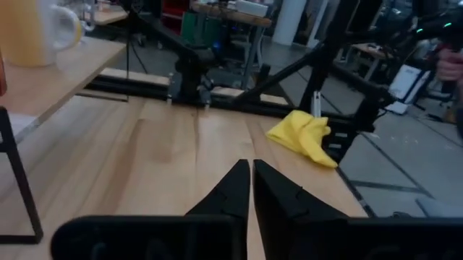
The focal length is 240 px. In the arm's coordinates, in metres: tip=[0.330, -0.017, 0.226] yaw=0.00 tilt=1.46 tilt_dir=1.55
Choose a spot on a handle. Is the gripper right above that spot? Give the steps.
Handle: at (63, 43)
Going straight down, the gripper lands: below the image
Error right in the image ≈ -0.275 m
Error up in the image ≈ 0.293 m
Image right, in the arm's axes = (cos(yaw), sin(yaw)) = (cos(0.00), sin(0.00)) = (1.000, 0.000)
Image up, in the arm's axes = (-sin(yaw), cos(yaw)) = (0.000, 1.000)
Move = error right · image right + error up · image up = -0.275 · (1.000, 0.000) + 0.293 · (0.000, 1.000) = (-0.275, 0.293) m
Target = tip + move = (0.330, -0.017) + (-0.275, 0.293) = (0.055, 0.276) m
Length of the move = √((-0.275)² + 0.293²) = 0.402 m
Lined up (within 0.02 m)? 0.402 ≥ 0.02, so no
